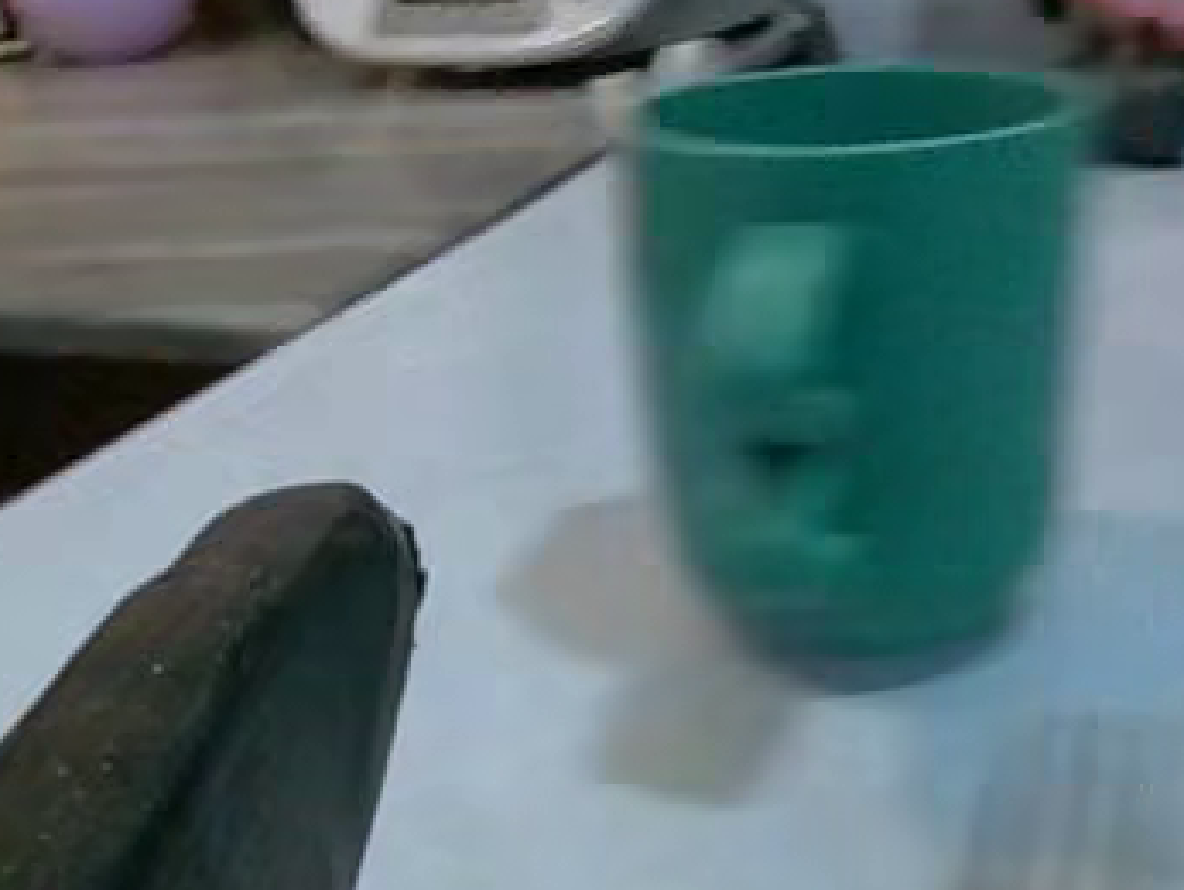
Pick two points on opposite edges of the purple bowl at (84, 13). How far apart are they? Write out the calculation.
True size ≈ 12.1 cm
Edge pixels: (19, 20), (192, 3)
Size in pixels = √((192 − 19)² + (20 − 3)²) = 174 px
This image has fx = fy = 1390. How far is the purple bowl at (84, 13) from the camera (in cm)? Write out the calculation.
Depth = focal length × true size / size in pixels = 1390 × 12.1 / 174 = 96.7 cm
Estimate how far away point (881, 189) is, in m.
0.19
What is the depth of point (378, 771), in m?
0.10
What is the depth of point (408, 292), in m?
0.47
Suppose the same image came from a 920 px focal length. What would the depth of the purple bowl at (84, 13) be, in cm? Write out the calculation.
Depth = focal length × true size / size in pixels = 920 × 12.1 / 174 = 64.0 cm
